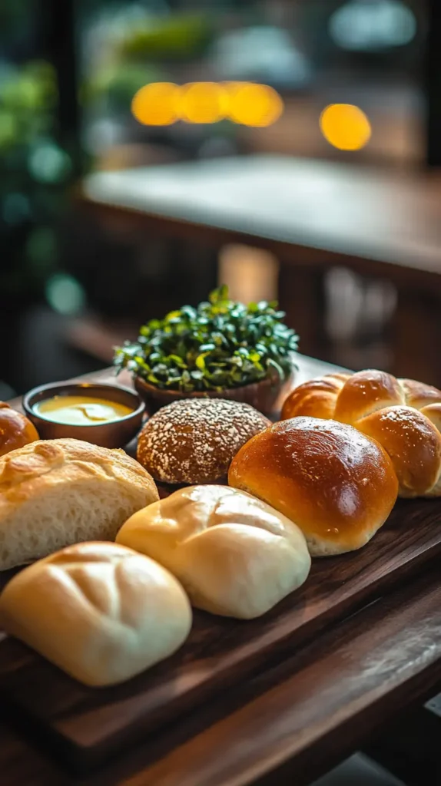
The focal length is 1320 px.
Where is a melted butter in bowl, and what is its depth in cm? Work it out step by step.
Location: (81, 411)
Opposite edges: (33, 407), (132, 412)
Size in the image = √((132 - 33)² + (412 - 407)²) = 99 px
True size ≈ 6.7 cm
Distance = focal length × true size / size in the image = 1320 × 6.7 / 99 = 89.3 cm
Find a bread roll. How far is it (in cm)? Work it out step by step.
Location: (222, 549)
Opposite edges: (132, 516), (305, 579)
Size in the image = √((305 - 132)² + (579 - 516)²) = 184 px
True size ≈ 9.9 cm
Distance = focal length × true size / size in the image = 1320 × 9.9 / 184 = 71.0 cm
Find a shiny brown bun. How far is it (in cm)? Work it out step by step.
Location: (319, 480)
Opposite edges: (243, 446), (388, 513)
Size in the image = √((388 - 243)² + (513 - 446)²) = 160 px
True size ≈ 9.2 cm
Distance = focal length × true size / size in the image = 1320 × 9.2 / 160 = 75.9 cm
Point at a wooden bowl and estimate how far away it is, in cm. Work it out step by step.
Location: (243, 394)
Opposite edges: (140, 396), (290, 391)
Size in the image = √((290 - 140)² + (396 - 391)²) = 150 px
True size ≈ 10.4 cm
Distance = focal length × true size / size in the image = 1320 × 10.4 / 150 = 91.5 cm
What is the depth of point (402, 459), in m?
0.801
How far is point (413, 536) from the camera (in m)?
0.780
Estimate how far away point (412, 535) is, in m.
0.782
